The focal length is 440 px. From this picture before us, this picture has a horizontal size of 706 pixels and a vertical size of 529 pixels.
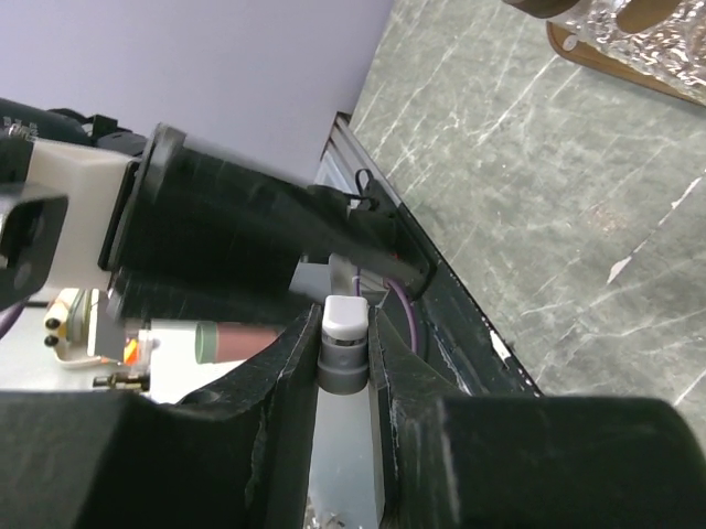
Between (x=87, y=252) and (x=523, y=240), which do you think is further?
(x=523, y=240)

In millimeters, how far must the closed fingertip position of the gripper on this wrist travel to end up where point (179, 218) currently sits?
88

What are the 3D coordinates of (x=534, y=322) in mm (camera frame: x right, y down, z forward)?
(146, 51, 364)

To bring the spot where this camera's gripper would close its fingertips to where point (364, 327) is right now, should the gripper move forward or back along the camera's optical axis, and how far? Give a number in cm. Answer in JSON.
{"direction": "back", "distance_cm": 2.9}

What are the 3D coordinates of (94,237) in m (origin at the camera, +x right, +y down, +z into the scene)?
(-0.110, -0.010, 0.177)

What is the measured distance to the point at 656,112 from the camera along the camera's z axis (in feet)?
0.95

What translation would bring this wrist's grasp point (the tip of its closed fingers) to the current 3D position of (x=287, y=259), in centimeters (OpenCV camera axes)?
(-3.3, -2.0, 7.5)

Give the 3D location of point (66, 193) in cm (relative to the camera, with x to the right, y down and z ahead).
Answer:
(-11.1, -2.6, 16.3)

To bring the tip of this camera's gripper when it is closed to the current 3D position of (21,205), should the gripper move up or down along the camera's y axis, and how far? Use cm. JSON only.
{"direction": "up", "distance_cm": 3.7}

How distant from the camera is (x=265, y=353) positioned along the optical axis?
0.10 metres

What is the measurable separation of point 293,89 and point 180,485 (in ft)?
2.41

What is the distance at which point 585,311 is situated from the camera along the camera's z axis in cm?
32.5

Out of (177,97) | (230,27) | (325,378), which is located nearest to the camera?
(325,378)

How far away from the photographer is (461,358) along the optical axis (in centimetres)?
43.3

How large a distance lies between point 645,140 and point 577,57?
80 mm

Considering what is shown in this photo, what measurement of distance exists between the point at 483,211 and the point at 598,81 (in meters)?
0.15

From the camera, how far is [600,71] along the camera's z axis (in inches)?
12.07

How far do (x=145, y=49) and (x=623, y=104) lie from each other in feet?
1.96

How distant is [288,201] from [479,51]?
358 mm

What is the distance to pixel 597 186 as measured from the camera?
32.3 centimetres

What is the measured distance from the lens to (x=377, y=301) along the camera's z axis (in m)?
0.58

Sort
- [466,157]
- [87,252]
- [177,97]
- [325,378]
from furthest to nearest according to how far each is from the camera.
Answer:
1. [177,97]
2. [466,157]
3. [87,252]
4. [325,378]

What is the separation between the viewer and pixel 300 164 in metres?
0.80

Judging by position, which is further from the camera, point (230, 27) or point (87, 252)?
point (230, 27)

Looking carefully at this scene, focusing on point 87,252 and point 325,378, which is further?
point 87,252

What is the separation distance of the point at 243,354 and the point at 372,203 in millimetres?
452

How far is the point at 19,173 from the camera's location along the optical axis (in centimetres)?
14.6
